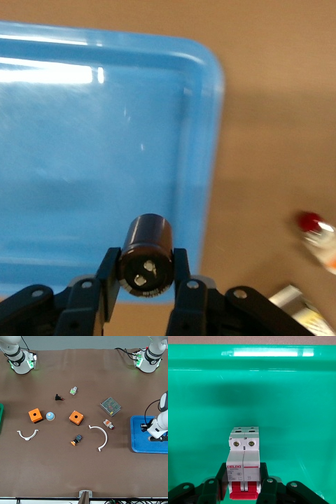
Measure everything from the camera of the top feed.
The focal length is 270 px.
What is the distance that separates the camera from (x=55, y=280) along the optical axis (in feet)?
0.962

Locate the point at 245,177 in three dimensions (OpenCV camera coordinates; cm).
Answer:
(8.2, 1.0, 29.0)

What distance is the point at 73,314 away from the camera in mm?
89

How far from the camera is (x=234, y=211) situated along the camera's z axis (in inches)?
11.84

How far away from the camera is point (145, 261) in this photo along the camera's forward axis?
0.135 m

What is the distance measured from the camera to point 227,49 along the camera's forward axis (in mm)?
253

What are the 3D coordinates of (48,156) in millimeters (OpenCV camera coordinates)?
(-120, -12, 269)

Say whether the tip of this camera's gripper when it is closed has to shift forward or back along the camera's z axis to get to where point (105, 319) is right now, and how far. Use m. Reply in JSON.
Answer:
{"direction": "back", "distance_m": 0.040}

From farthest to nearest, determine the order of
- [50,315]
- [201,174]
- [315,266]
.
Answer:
[315,266] → [201,174] → [50,315]

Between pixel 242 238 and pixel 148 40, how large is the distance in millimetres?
230

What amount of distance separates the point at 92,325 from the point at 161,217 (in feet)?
0.311

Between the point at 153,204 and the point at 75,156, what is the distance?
0.095 meters

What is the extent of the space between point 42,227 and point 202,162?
7.29 inches

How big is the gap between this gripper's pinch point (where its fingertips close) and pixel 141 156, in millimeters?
136

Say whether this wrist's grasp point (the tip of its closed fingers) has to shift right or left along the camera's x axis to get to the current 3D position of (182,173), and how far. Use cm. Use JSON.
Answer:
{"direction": "right", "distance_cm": 2.8}

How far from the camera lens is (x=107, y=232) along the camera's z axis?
0.296 meters

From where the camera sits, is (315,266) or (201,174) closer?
(201,174)

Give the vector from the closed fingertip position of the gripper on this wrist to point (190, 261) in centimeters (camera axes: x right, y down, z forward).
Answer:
(3.6, 3.3, 11.8)

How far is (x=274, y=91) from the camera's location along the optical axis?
0.267m

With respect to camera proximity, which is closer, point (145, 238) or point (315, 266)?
point (145, 238)

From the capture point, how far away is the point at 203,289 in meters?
0.114

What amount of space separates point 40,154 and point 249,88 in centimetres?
21.5

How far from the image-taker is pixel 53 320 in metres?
0.104

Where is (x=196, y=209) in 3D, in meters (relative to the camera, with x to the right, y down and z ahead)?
(0.028, 0.041, 0.268)

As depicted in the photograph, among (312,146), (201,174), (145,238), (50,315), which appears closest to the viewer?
(50,315)

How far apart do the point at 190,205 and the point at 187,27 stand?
0.166m
